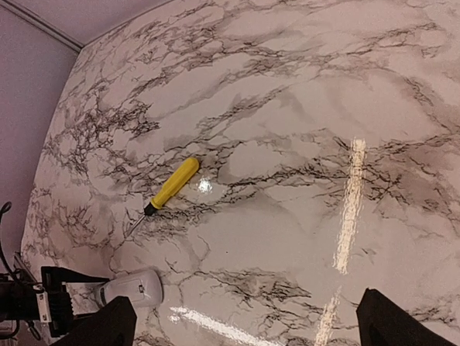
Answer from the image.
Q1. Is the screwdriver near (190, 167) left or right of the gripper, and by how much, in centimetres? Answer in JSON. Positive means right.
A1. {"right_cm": -6.4}

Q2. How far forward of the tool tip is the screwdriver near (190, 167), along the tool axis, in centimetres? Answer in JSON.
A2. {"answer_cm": 22.9}

